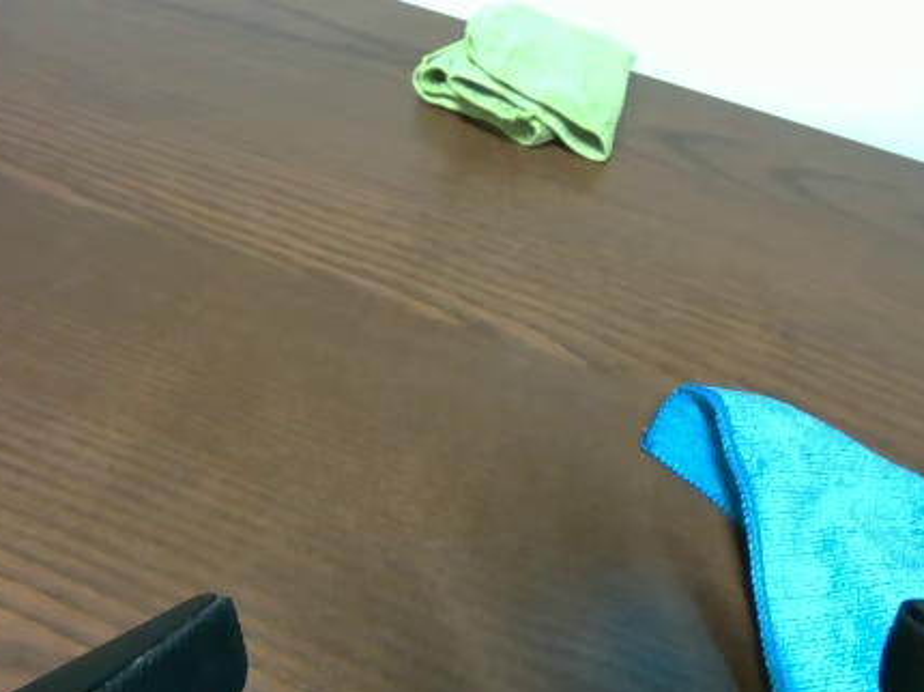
Prompt: From the wrist camera view, how far is the blue cloth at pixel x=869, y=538 from the fingertips? [meters] Digits only.
Response: 0.199

